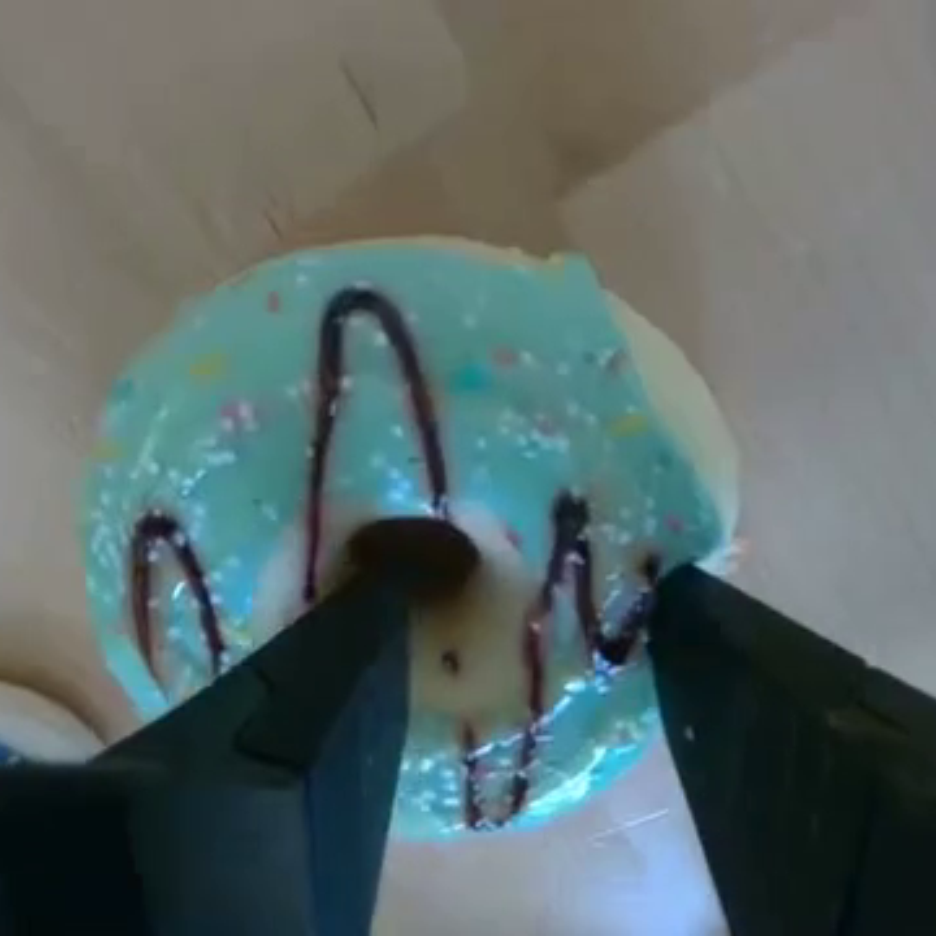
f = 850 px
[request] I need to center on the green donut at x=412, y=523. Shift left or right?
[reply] Left
